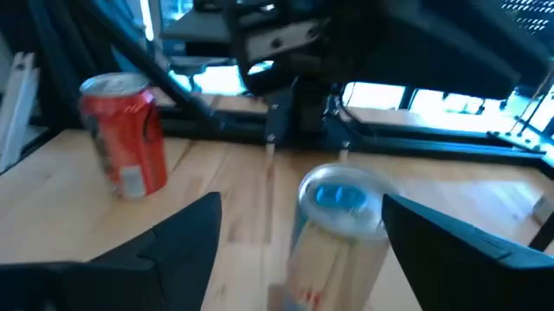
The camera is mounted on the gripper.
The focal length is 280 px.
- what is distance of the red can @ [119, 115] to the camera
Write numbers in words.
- twenty-five centimetres
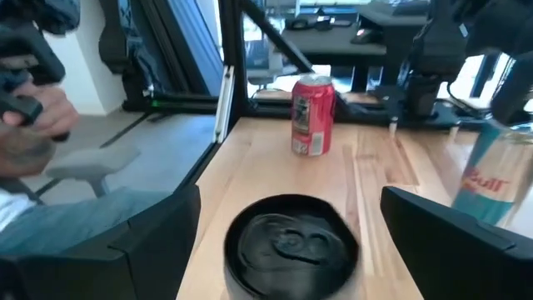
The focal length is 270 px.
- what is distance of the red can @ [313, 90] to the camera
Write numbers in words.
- thirty-eight centimetres
